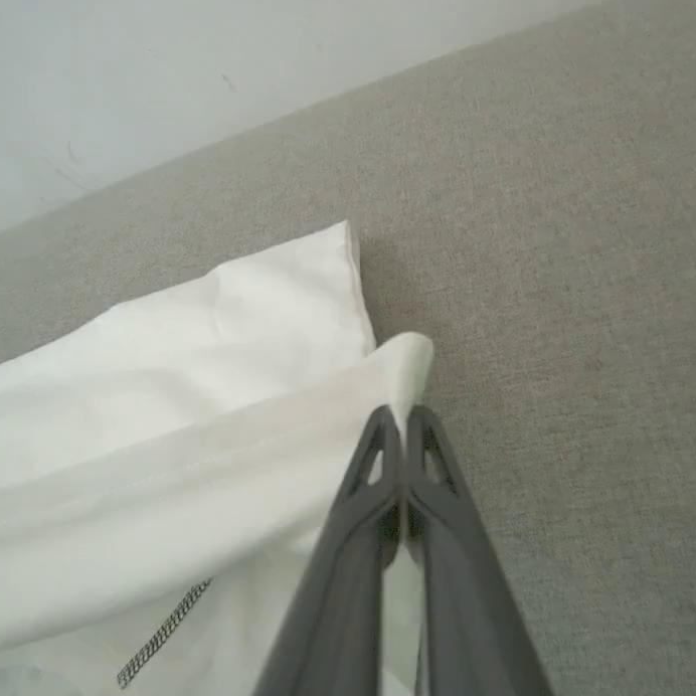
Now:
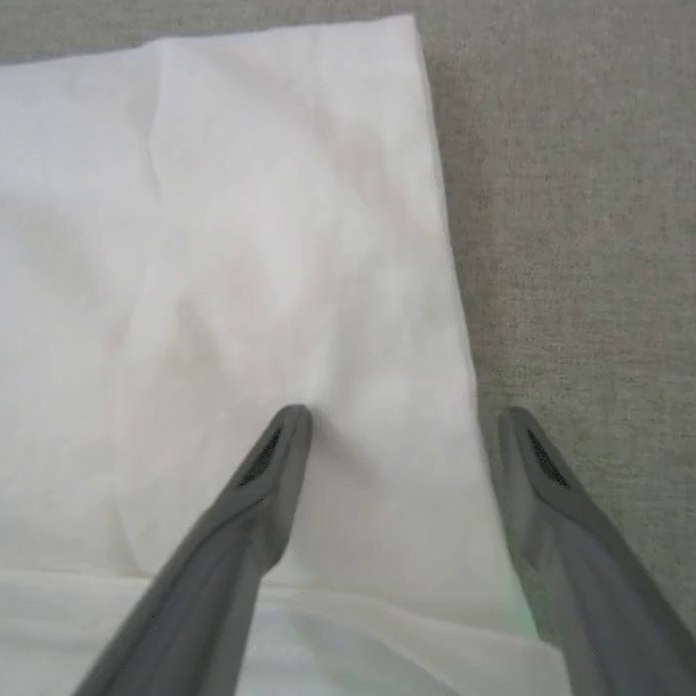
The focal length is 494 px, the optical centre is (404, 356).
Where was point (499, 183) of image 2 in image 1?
[418, 300]
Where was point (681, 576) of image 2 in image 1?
[560, 500]
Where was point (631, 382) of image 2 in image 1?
[510, 392]
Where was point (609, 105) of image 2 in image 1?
[477, 238]
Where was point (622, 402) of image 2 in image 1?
[506, 405]
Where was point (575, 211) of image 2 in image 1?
[464, 304]
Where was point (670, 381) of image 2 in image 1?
[533, 386]
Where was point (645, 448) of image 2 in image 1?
[524, 428]
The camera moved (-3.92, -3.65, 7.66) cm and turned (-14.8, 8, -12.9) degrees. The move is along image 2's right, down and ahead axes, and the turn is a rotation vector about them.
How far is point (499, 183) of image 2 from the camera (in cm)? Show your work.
In image 1: (418, 300)
Lens distortion: small
With the camera's turn undone = (418, 300) rotated by (14.8, -8, 12.9) degrees = (376, 161)
Parallax in x = 376 - 499 = -123 px
Pixels from centre = 376 - 404 = -28 px
Depth = (focal length * move right - pixels from centre * move ahead) / parallax = (494 * (-3.92) - (-28) * 7.66) / (-123) = (-1936.48 - (-214.48)) / (-123) = -1722 / (-123) = 14.0 cm
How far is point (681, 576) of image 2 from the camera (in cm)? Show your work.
In image 1: (560, 500)
Lens distortion: small
With the camera's turn undone = (560, 500) rotated by (14.8, -8, 12.9) degrees = (463, 388)
Parallax in x = 463 - 681 = -218 px
Pixels from centre = 463 - 404 = 59 px
Depth = (focal length * move right - pixels from centre * move ahead) / parallax = (494 * (-3.92) - 59 * 7.66) / (-218) = (-1936.48 - 451.94) / (-218) = -2388.42 / (-218) = 11.0 cm
